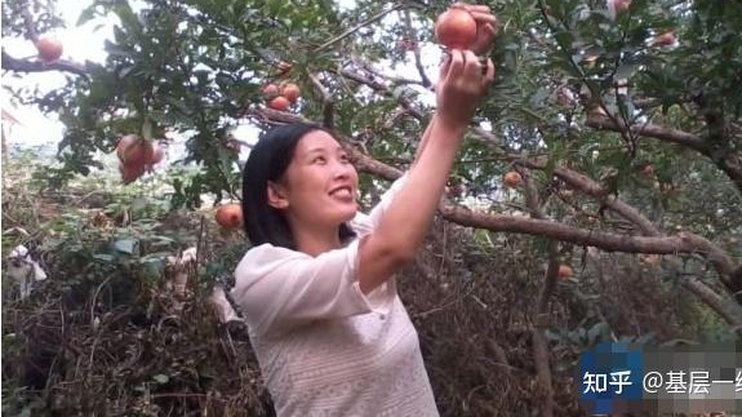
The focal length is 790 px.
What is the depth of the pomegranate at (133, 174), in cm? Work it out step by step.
Opposite edges: (118, 170), (145, 170)
Real size ≈ 4.1 cm
Size in pixels = 145 - 118 = 27 px
Distance from the camera = focal length * real size / size in pixels = 790 * 4.1 / 27 = 120.0 cm
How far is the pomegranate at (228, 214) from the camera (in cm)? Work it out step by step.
Opposite edges: (214, 215), (242, 215)
Real size ≈ 5.1 cm
Size in pixels = 242 - 214 = 28 px
Distance from the camera = focal length * real size / size in pixels = 790 * 5.1 / 28 = 143.9 cm
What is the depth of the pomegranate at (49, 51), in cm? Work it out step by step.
Opposite edges: (36, 48), (63, 48)
Real size ≈ 4.2 cm
Size in pixels = 63 - 36 = 27 px
Distance from the camera = focal length * real size / size in pixels = 790 * 4.2 / 27 = 122.9 cm
